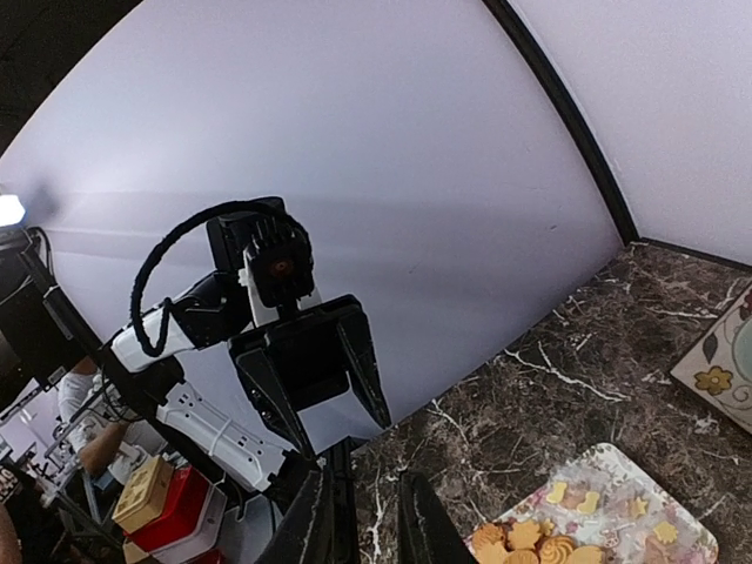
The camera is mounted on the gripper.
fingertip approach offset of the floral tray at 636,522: 95mm
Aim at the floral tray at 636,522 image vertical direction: down
